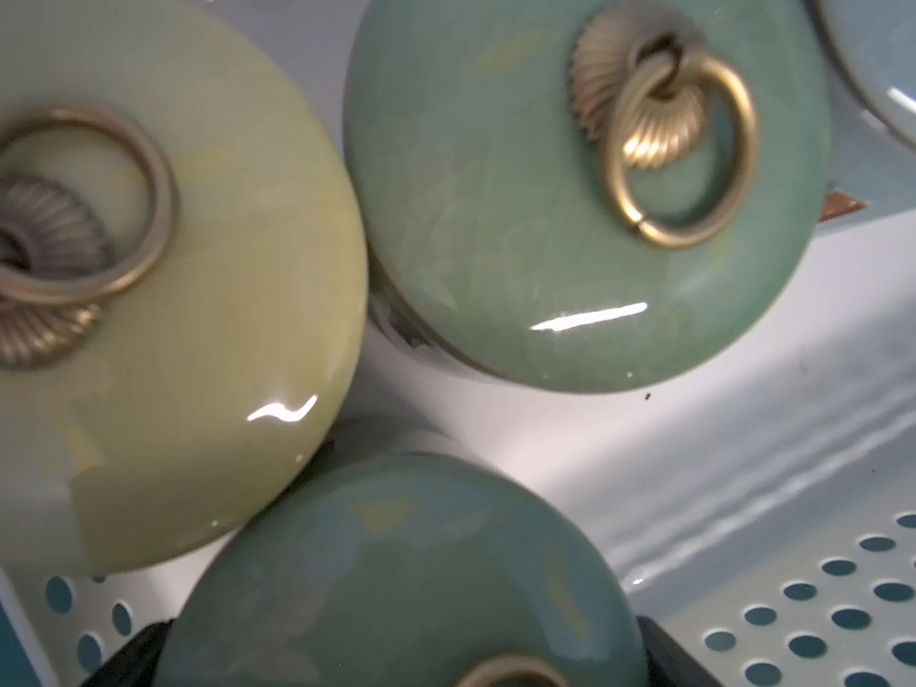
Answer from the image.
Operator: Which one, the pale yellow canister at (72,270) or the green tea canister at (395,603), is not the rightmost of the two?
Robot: the pale yellow canister
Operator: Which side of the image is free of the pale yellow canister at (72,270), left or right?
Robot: right
